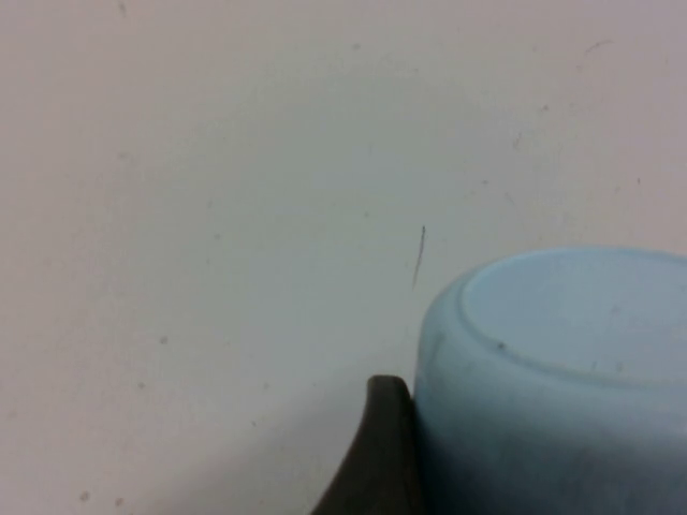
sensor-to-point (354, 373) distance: 27.3cm
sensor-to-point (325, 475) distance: 28.3cm
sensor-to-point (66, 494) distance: 21.6cm
